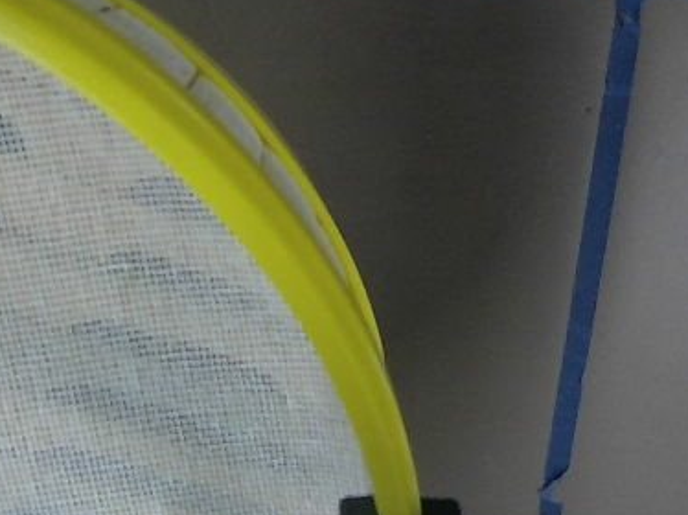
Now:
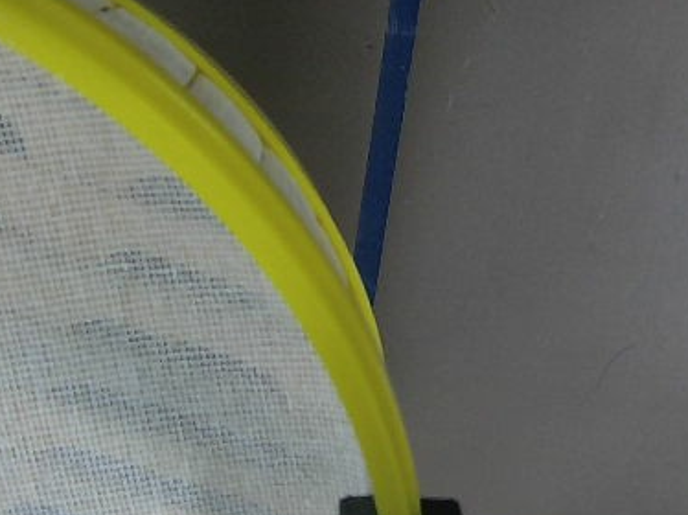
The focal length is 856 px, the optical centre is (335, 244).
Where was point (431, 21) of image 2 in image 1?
[645, 81]
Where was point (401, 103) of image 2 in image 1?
[617, 160]
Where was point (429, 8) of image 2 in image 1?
[644, 69]
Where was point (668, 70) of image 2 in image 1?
out of view
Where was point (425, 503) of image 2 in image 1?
on the gripper
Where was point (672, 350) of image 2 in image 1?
out of view
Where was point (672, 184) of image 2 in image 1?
out of view
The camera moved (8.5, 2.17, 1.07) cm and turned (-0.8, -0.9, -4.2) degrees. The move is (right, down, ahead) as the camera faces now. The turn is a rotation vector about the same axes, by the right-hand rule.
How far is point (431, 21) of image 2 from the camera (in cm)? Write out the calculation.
Match in image 1: (645, 81)
Lens distortion: small
Corrected for the turn = (645, 81) rotated by (0.8, 0.9, 4.2) degrees = (673, 91)
Disparity in x = 673 - 431 = 242 px
Pixels from centre = 673 - 335 = 338 px
Depth = (focal length × move right - pixels from centre × move ahead) / disparity = (856 × 8.5 - 338 × 1.07) / 242 = (7276 - 361.66) / 242 = 6914.34 / 242 = 28.6 cm
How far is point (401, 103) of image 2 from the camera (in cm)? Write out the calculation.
Match in image 1: (617, 160)
Lens distortion: small
Corrected for the turn = (617, 160) rotated by (0.8, 0.9, 4.2) degrees = (638, 169)
Disparity in x = 638 - 401 = 237 px
Pixels from centre = 638 - 335 = 303 px
Depth = (focal length × move right - pixels from centre × move ahead) / disparity = (856 × 8.5 - 303 × 1.07) / 237 = (7276 - 324.21) / 237 = 6951.79 / 237 = 29.3 cm
